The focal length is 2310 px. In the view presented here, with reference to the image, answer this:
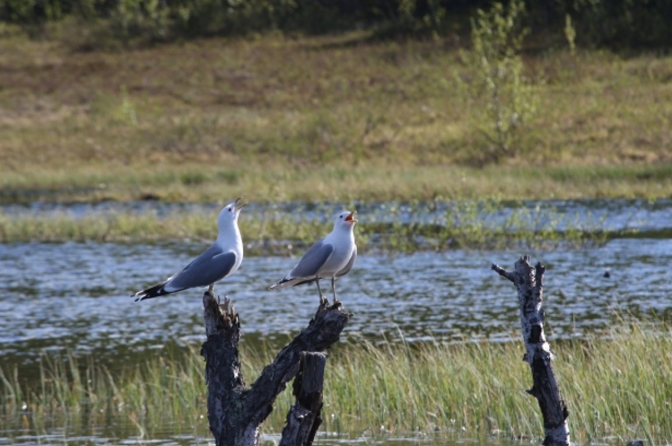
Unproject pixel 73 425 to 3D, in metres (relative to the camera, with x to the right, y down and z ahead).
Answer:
(-3.01, 2.33, 26.62)

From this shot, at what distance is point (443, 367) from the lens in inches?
994

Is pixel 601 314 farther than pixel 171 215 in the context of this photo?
No

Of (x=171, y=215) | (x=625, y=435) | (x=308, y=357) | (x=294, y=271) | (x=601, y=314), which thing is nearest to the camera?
(x=308, y=357)

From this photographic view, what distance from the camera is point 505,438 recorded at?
2226 centimetres

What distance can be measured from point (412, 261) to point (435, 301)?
11422 millimetres

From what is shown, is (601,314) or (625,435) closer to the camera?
(625,435)

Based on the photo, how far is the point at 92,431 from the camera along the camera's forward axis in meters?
25.9

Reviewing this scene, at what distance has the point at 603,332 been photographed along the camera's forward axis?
31307 millimetres

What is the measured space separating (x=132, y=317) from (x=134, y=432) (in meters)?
19.2

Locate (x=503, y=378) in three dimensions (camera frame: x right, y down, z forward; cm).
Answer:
(172, 159, 2373)

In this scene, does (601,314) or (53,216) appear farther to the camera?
(53,216)

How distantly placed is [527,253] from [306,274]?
3902 cm

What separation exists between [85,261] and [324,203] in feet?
68.0

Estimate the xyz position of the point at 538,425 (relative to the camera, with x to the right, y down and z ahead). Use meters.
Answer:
(1.91, 1.92, 21.89)

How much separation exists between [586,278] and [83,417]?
2324 cm

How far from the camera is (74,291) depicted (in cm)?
5054

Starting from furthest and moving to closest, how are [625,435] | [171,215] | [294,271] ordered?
[171,215], [625,435], [294,271]

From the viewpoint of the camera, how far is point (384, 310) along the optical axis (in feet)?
143

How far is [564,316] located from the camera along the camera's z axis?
40.2 m

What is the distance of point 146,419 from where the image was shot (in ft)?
87.4

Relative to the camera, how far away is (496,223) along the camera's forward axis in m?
63.3

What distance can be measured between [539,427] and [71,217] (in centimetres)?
4902
